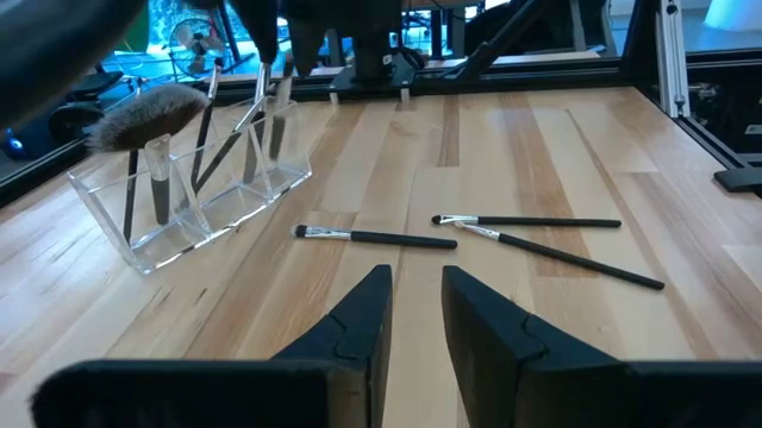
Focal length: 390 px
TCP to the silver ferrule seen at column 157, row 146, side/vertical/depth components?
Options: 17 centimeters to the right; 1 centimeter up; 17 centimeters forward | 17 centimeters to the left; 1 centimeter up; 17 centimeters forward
17 centimeters to the left; 1 centimeter up; 17 centimeters forward
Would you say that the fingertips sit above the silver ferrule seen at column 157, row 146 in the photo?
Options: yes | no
no
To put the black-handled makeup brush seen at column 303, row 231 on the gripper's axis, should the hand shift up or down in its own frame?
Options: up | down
down
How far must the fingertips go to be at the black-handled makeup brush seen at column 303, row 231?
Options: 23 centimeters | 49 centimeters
23 centimeters
